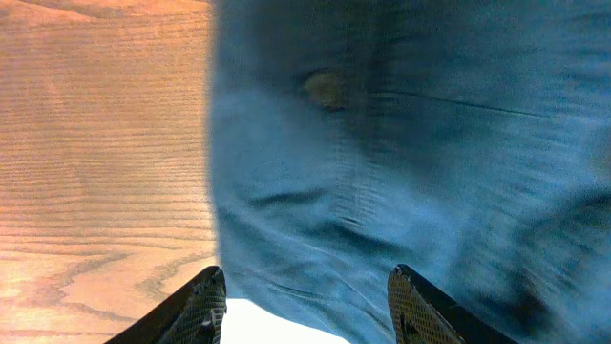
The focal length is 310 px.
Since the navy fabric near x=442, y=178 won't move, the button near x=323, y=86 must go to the right in the image to meet it.
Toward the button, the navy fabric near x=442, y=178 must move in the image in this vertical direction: up.
